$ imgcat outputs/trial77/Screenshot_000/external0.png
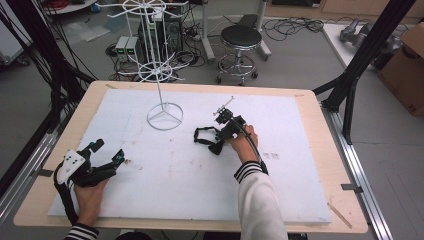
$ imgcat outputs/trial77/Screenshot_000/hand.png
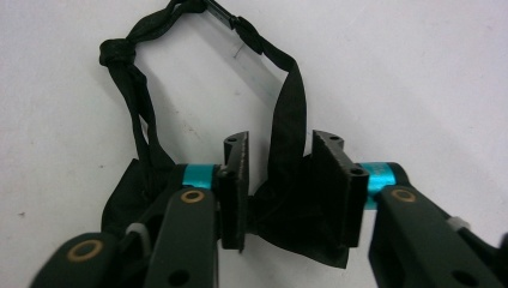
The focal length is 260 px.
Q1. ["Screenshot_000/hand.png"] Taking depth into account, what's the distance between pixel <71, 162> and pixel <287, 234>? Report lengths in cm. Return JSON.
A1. {"result_cm": 10}

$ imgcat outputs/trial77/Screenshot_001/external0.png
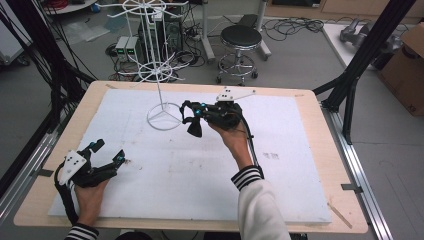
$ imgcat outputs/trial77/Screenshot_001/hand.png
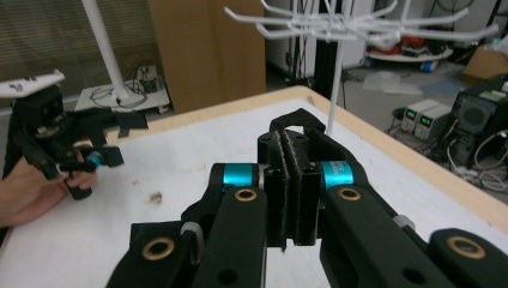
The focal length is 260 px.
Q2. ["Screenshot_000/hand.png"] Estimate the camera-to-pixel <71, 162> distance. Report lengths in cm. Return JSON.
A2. {"result_cm": 12}

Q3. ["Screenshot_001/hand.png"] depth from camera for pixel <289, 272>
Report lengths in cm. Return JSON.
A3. {"result_cm": 26}

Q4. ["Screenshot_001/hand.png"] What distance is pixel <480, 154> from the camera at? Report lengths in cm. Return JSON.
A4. {"result_cm": 131}

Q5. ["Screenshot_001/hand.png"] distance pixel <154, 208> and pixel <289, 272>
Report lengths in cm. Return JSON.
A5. {"result_cm": 19}

